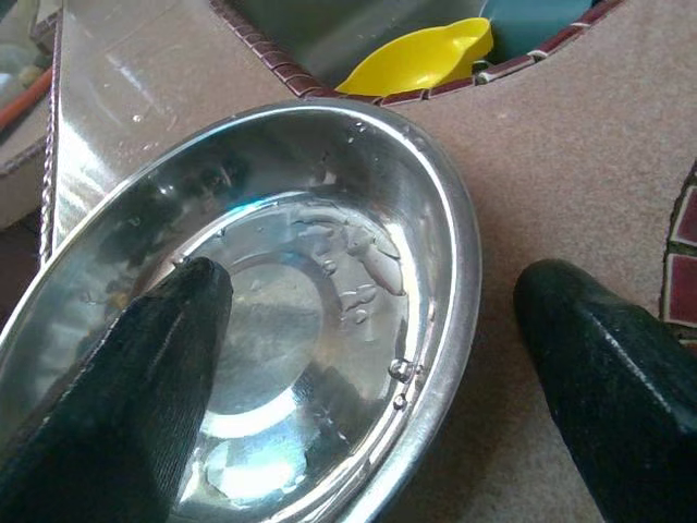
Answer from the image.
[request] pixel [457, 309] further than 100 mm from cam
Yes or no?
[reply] No
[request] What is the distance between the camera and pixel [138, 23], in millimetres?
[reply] 403 mm
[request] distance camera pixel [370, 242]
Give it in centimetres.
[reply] 13.5 cm
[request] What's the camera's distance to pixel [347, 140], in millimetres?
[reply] 133 mm
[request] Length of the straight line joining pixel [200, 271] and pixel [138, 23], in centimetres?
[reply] 41.6 cm
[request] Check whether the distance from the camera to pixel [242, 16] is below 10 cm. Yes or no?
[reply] No
